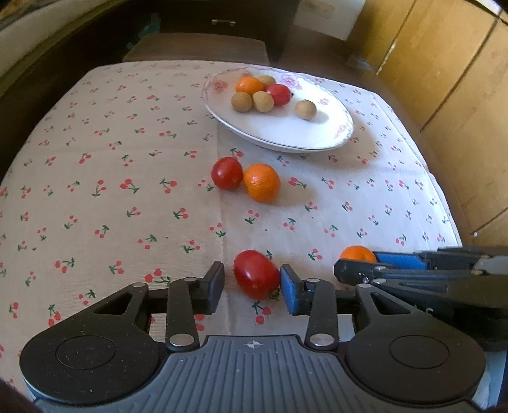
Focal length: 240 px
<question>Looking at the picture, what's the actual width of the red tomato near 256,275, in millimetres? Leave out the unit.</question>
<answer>34</answer>
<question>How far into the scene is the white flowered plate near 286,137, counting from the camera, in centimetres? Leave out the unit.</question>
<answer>25.9</answer>
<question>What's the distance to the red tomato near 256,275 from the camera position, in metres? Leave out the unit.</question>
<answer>0.144</answer>
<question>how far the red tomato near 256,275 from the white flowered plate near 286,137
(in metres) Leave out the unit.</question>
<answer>0.174</answer>
